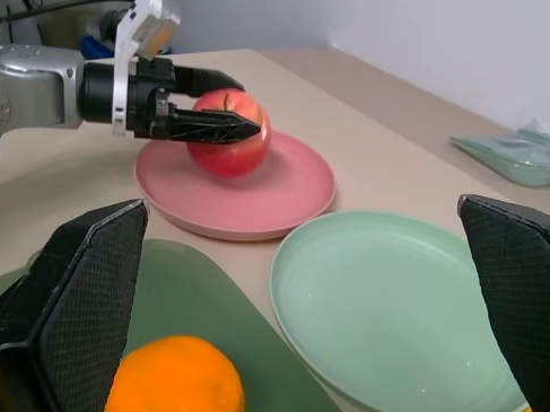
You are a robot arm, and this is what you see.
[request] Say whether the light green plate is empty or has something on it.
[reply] The light green plate is empty.
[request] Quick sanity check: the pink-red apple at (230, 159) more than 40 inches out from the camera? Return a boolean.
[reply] false
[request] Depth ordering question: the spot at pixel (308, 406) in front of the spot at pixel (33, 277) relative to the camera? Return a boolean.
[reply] false
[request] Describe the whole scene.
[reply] A robot gripper at the upper left holds a red apple over a pink plate on a pale tabletop. A light green plate sits nearby, and a round orange object lies on a dark green surface in the foreground. Two dark gripper fingers frame the view at the left and right edges.
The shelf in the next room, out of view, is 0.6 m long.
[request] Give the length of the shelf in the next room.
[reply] 0.6 m
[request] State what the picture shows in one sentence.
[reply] The picture shows a tabletop with plates and fruit, seen from between two dark gripper fingers, while another robot gripper holds an apple.
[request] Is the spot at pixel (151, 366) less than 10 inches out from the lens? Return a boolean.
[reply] true
